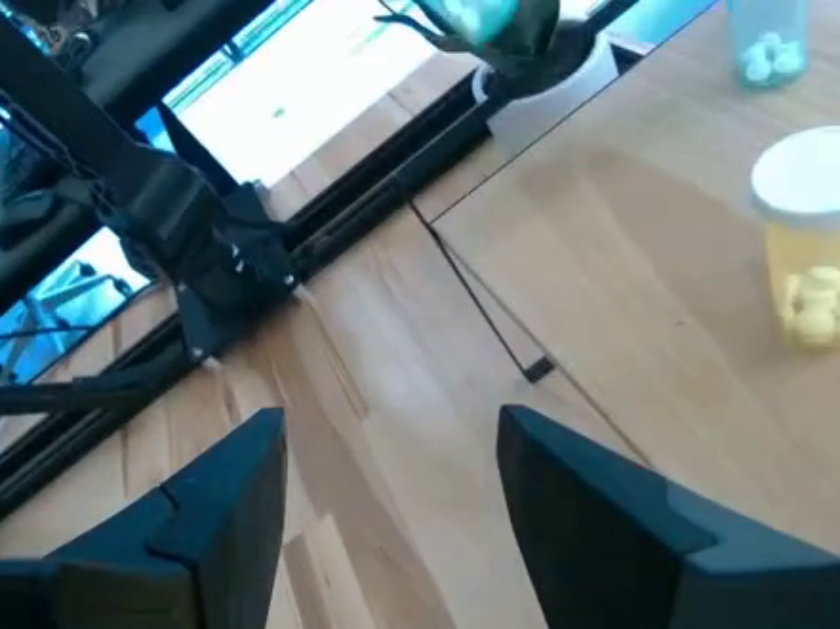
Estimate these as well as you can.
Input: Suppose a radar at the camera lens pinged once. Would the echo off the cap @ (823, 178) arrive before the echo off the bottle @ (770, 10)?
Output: Yes.
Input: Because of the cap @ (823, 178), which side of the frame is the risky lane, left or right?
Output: Right.
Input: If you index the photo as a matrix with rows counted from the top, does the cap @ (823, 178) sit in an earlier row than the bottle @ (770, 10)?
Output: No.
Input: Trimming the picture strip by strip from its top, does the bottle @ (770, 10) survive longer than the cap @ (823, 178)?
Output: No.
